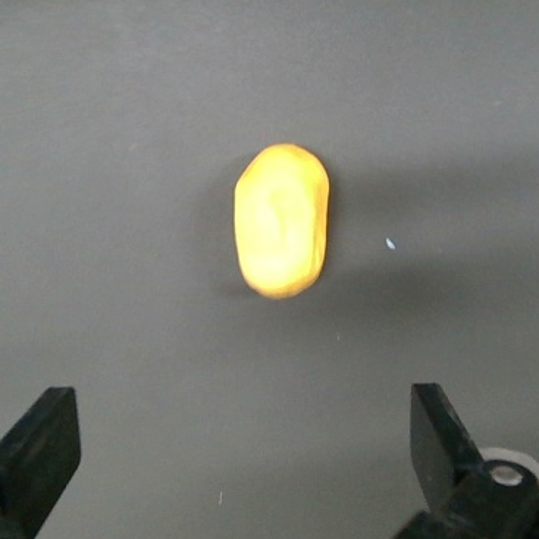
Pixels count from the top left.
Q1. Compute the distance from the fingertips to the potato.
A1. 17.7 cm.

